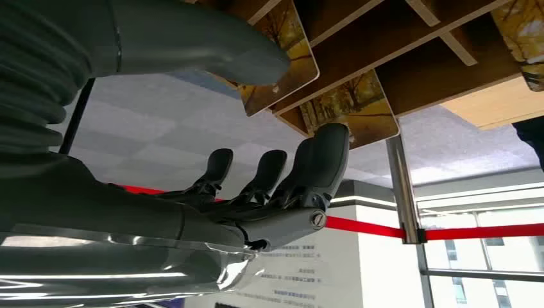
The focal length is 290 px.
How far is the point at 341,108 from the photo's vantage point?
0.197 metres
